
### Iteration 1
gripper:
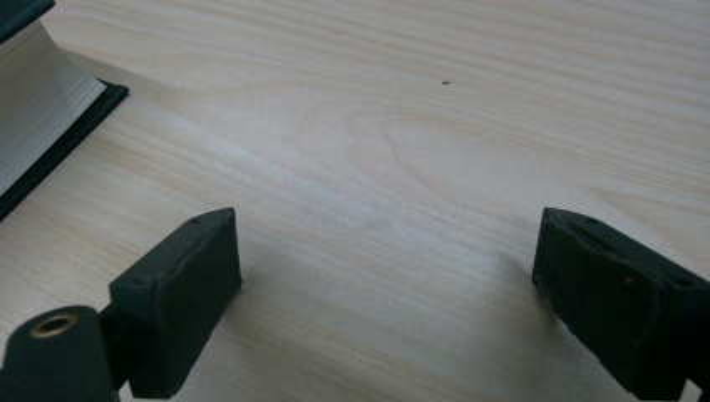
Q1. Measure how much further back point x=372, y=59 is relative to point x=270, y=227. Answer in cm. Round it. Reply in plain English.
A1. 4 centimeters behind.


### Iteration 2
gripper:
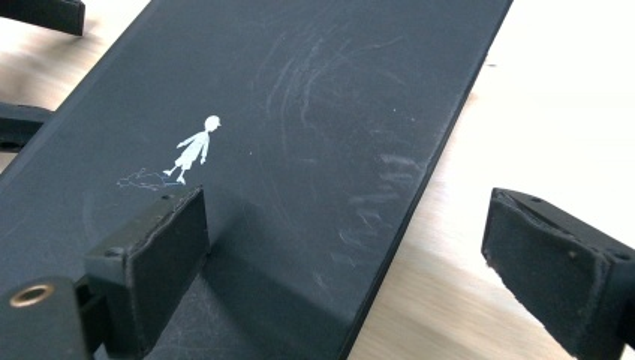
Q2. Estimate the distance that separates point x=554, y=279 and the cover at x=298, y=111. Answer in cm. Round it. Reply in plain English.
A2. Somewhere around 9 centimeters.

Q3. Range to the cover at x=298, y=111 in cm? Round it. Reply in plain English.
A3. Maybe 12 centimeters.


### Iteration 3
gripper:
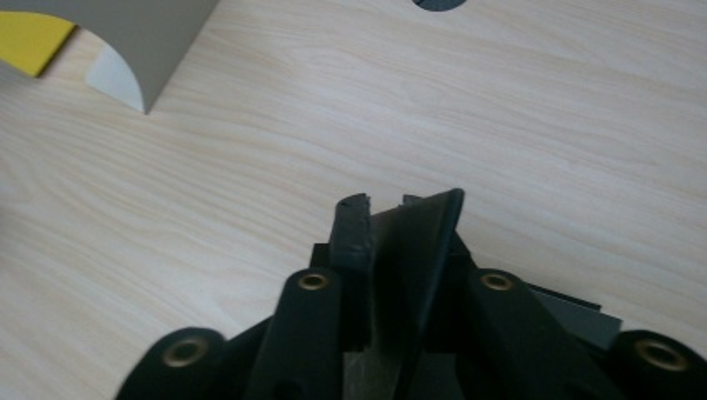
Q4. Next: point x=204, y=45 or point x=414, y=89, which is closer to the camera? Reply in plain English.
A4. Looks like point x=414, y=89.

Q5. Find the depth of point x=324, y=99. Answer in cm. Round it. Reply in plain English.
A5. Estimated at 26 centimeters.


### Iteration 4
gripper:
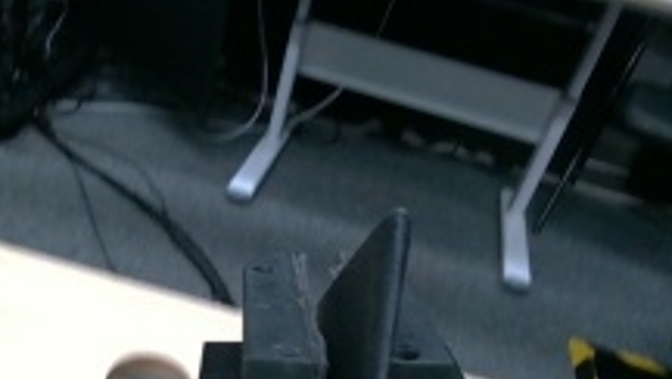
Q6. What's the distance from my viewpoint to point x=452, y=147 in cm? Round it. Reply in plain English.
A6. 231 centimeters or so.

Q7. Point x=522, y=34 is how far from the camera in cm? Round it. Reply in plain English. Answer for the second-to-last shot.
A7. That's 24 centimeters.

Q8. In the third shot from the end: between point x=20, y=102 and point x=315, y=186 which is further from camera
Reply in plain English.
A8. Point x=20, y=102, it's more distant.

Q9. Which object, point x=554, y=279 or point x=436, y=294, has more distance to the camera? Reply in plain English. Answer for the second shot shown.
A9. My answer is point x=436, y=294.

